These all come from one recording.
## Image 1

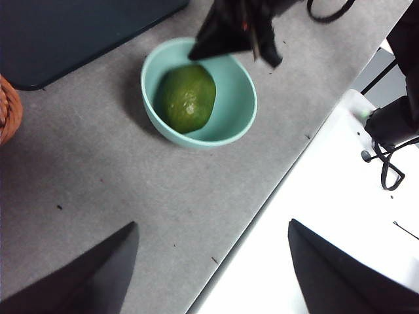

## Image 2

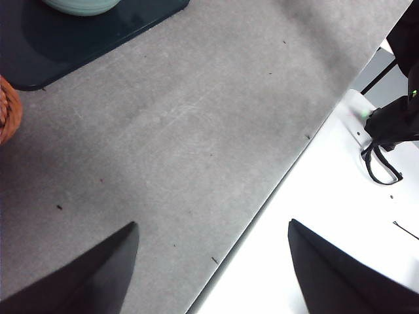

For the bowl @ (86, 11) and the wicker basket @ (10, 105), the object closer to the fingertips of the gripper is the wicker basket.
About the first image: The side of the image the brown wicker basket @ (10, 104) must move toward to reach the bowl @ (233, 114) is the right.
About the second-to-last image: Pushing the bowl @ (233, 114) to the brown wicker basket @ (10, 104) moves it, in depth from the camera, closer
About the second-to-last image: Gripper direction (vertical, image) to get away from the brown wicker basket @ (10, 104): down.
